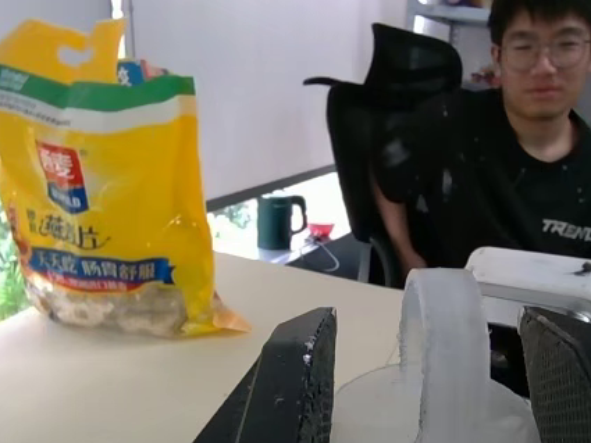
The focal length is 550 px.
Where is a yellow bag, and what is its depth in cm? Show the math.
Position in the image: (89, 200)
Endpoints: (67, 27), (135, 334)
Size in the image = √((135 − 67)² + (334 − 27)²) = 314 px
Actual size ≈ 27.8 cm
Distance = focal length × actual size / size in the image = 550 × 27.8 / 314 = 48.7 cm
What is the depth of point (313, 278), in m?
0.747
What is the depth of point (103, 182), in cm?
45.8
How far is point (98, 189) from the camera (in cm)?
45.9
